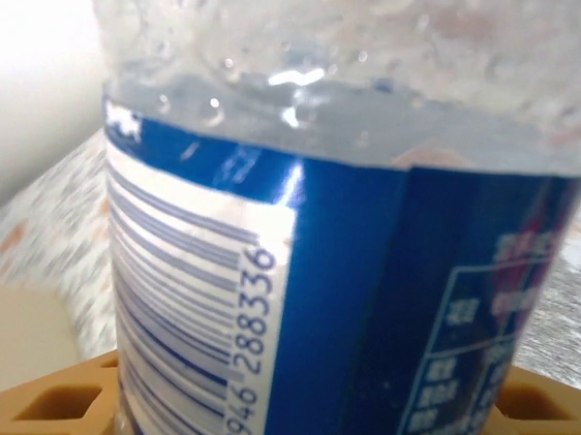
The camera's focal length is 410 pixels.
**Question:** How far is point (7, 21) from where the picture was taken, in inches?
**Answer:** 18.5 in

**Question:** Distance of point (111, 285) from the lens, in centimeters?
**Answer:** 49.9 cm

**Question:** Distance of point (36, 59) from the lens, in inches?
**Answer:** 20.5 in

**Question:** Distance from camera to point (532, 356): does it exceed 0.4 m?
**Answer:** nope

